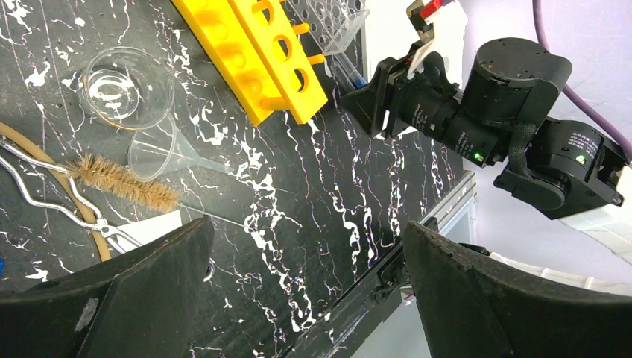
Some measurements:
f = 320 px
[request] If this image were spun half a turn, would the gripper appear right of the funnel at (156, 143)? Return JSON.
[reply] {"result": "no"}
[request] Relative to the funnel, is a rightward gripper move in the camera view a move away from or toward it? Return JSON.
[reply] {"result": "away from"}
